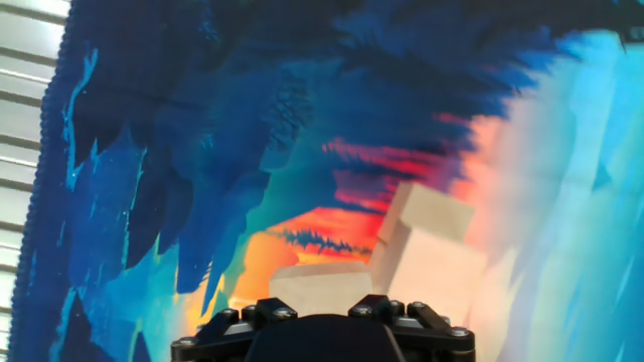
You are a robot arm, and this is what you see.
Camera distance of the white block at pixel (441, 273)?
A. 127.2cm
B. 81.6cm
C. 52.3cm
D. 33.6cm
D.
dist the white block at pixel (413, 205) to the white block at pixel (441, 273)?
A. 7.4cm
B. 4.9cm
A.
